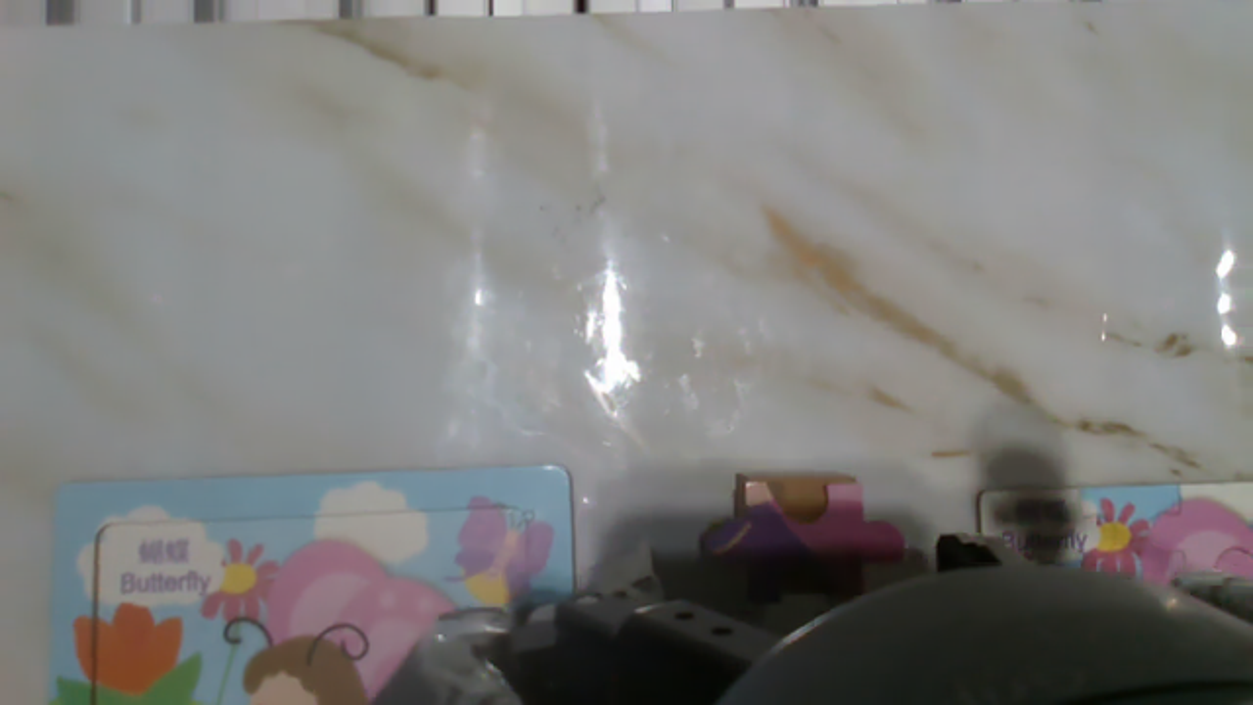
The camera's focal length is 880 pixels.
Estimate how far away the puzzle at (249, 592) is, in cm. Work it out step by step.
True size: about 14.8 cm
Opposite edges: (54, 599), (572, 581)
Size in the image = sqrt((572 - 54)^2 + (599 - 581)^2) = 518 px
Depth = focal length * true size / size in the image = 880 * 14.8 / 518 = 25.1 cm
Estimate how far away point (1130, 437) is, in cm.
26.6
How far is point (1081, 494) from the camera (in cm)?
26.2
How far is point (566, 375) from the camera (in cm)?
26.4
